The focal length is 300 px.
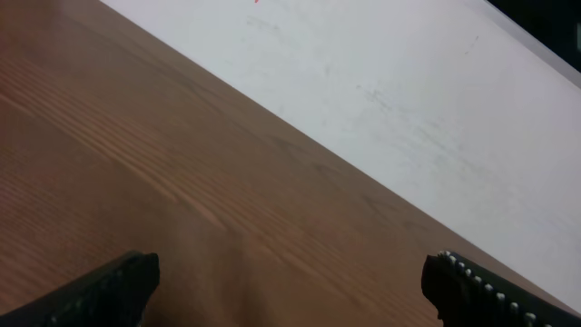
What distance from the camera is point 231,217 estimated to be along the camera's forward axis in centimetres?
33.2

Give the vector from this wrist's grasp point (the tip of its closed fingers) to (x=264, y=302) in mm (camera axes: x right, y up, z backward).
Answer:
(-25, -96, -178)

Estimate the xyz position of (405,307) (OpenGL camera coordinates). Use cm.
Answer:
(14.6, -18.5, -37.9)

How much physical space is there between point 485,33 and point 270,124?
411 millimetres

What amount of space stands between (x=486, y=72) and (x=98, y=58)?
64.1 centimetres

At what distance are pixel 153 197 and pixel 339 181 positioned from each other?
0.338 metres

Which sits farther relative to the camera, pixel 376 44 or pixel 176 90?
pixel 376 44

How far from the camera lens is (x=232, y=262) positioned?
0.943ft

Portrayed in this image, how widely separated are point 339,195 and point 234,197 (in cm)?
20.9

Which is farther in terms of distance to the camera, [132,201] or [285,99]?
[285,99]

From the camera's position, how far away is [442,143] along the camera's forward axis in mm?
595

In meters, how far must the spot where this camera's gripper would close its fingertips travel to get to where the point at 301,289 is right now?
0.236

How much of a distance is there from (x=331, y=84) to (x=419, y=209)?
341 mm

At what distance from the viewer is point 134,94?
0.403 m

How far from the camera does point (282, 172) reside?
1.510 ft

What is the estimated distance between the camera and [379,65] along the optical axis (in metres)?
0.550

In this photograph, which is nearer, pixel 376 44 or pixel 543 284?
pixel 376 44

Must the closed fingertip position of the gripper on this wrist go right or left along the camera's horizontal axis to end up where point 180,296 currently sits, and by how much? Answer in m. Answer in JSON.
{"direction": "left", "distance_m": 0.090}

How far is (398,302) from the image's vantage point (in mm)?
378

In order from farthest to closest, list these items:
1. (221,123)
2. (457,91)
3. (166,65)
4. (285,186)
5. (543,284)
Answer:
1. (543,284)
2. (457,91)
3. (166,65)
4. (221,123)
5. (285,186)

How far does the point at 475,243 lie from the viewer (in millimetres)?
693

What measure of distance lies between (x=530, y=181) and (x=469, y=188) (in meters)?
0.118

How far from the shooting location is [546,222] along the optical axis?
648mm

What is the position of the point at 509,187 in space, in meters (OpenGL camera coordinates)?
(0.462, -0.050, -0.620)

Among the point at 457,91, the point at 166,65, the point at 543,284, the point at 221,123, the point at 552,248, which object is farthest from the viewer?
the point at 543,284

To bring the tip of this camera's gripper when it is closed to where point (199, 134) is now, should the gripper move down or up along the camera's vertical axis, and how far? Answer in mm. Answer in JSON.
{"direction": "up", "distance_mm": 75}

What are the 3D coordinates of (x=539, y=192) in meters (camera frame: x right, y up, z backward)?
(0.523, -0.059, -0.617)
